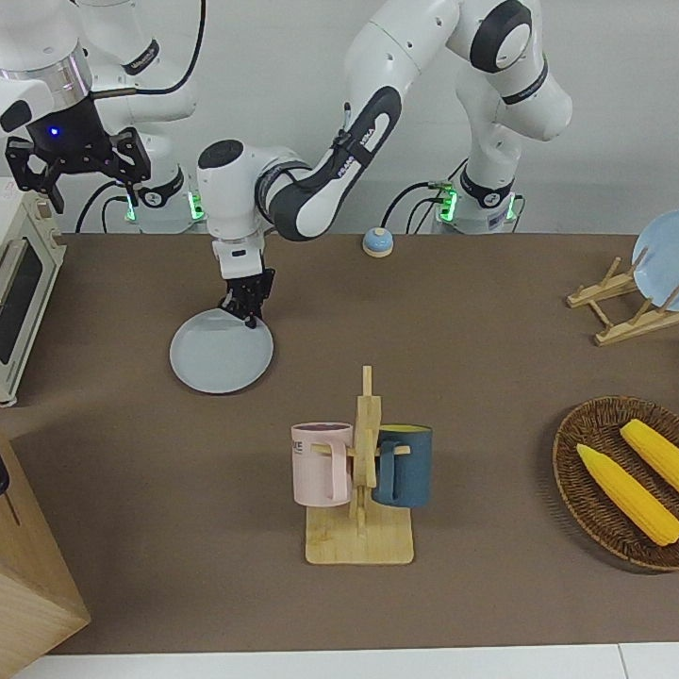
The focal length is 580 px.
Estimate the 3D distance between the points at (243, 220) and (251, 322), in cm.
24.7
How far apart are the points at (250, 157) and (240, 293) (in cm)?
24.9
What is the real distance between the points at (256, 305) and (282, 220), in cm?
27.3
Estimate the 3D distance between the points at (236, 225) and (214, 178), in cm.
8.5
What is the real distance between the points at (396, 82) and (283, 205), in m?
0.239
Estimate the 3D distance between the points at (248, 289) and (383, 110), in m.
0.379
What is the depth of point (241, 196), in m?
0.863
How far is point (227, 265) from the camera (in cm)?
90.5
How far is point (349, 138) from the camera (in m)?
0.814
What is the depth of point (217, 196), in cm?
85.4
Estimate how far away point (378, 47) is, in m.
0.813
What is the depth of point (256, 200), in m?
0.896
